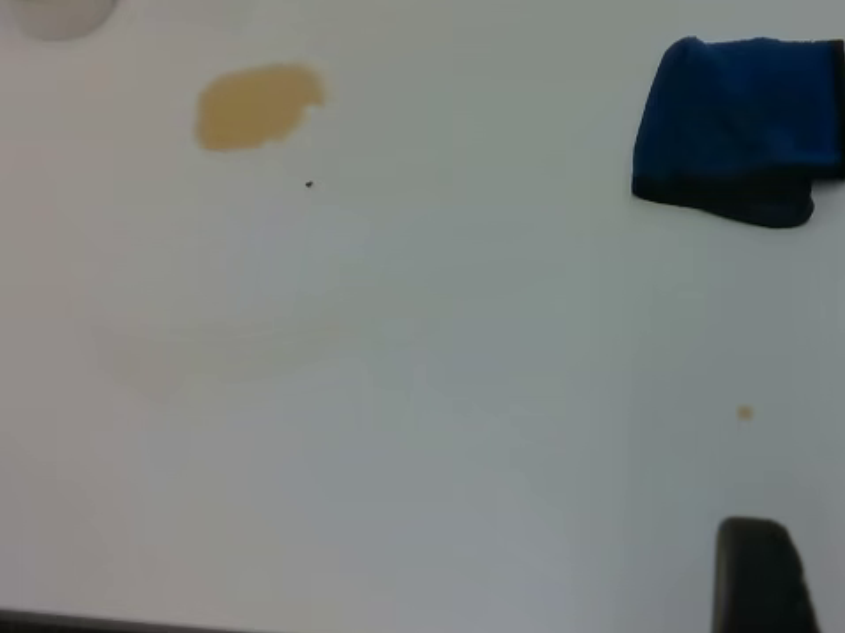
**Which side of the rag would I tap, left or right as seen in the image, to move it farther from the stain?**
left

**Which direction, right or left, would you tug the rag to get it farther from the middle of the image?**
right

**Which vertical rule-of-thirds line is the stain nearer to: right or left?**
left

